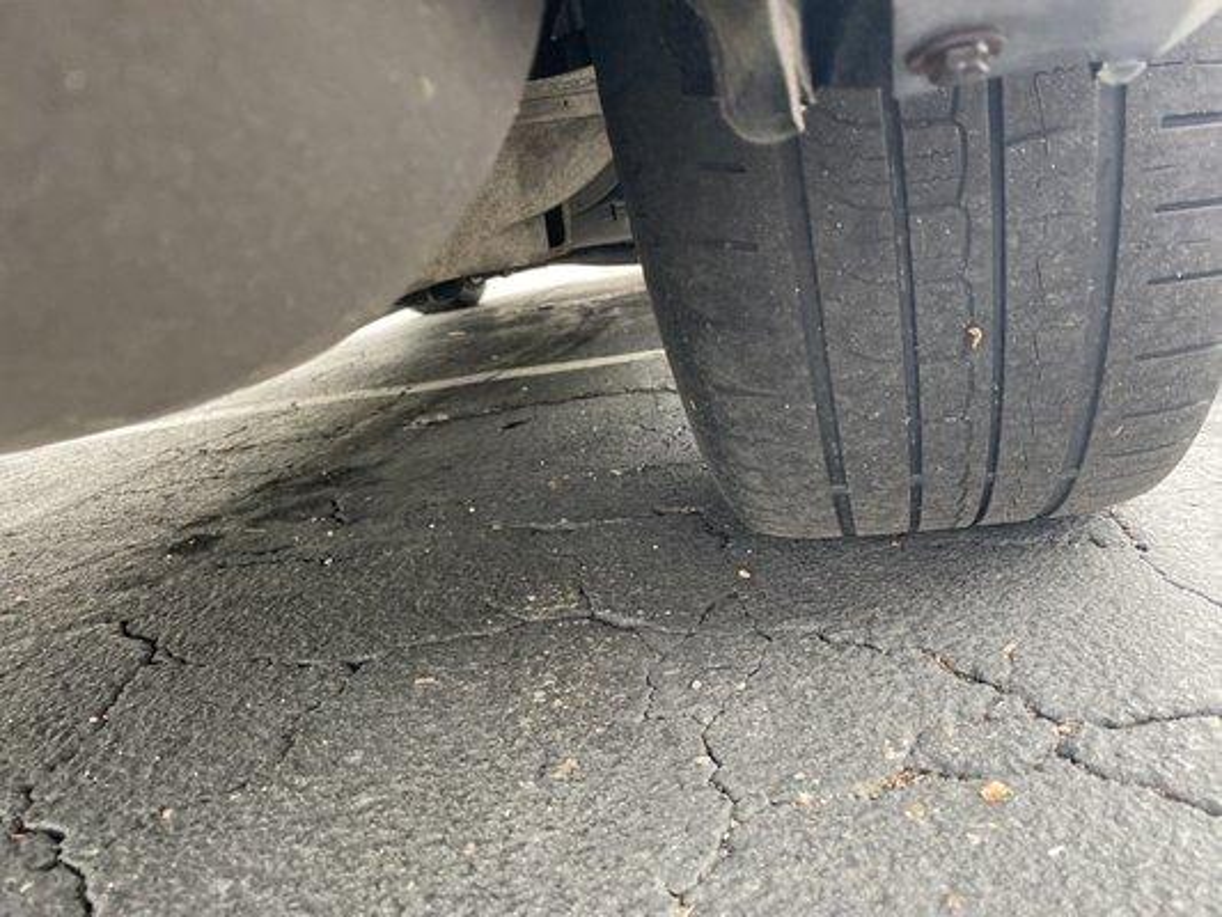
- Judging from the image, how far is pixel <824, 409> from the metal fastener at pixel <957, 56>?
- Estimated: 16.4 centimeters.
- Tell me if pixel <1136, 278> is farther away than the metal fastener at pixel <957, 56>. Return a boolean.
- true
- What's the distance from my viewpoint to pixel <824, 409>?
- It's 46.1 centimeters away.
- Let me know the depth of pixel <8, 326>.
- Depth: 29.9 centimeters.
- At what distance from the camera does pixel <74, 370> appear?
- Close to 30.8 centimeters.
